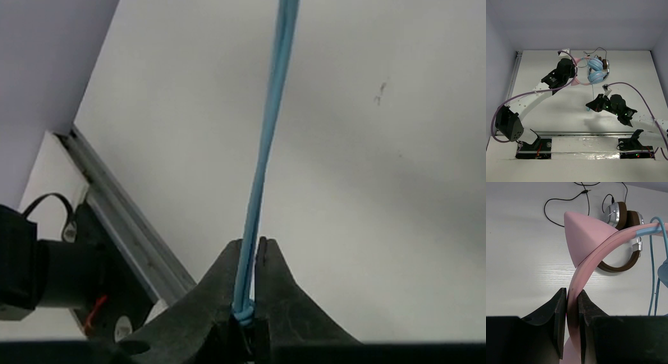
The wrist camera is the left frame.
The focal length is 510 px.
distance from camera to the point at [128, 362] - 39 mm
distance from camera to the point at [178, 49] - 481 mm
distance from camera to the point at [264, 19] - 385 mm
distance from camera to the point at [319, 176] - 312 mm
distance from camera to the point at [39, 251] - 456 mm
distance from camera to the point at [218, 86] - 417 mm
